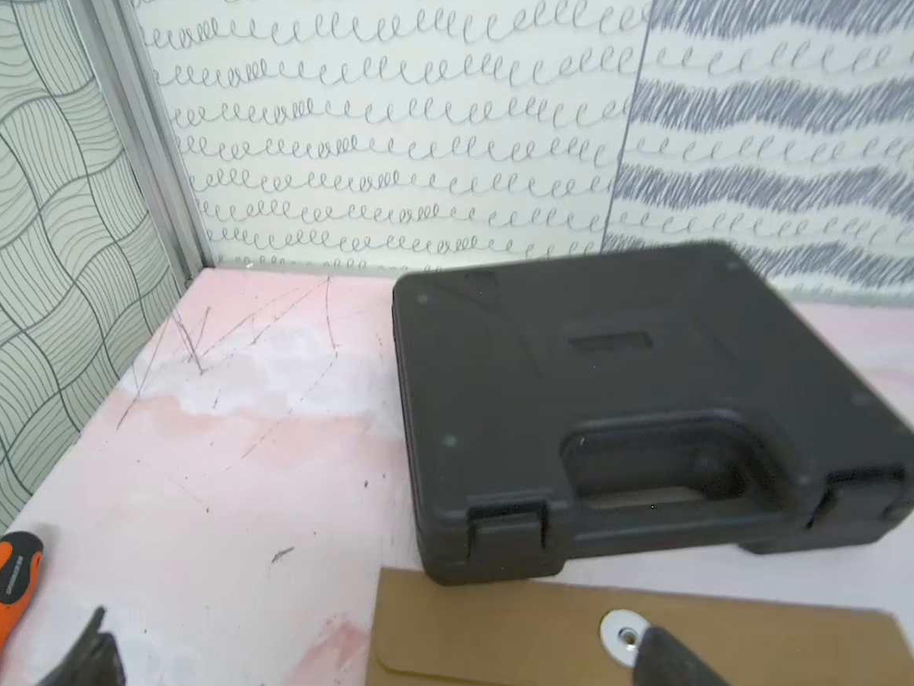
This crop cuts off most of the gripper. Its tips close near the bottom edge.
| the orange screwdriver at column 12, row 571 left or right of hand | Left |
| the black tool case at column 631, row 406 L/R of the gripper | Right |
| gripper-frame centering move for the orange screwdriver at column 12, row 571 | Left by 20 centimeters, down by 13 centimeters |
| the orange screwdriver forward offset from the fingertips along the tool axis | 14 centimeters |
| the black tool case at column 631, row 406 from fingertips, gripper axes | Right by 13 centimeters, down by 5 centimeters, forward by 16 centimeters |
